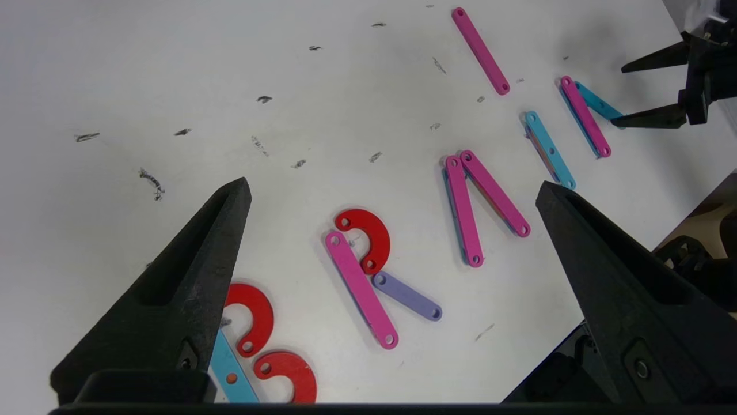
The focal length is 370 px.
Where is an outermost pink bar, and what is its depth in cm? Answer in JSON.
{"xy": [569, 90], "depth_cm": 52.2}
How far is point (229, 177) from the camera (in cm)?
35.7
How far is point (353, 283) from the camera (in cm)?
36.8
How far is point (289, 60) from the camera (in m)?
0.403
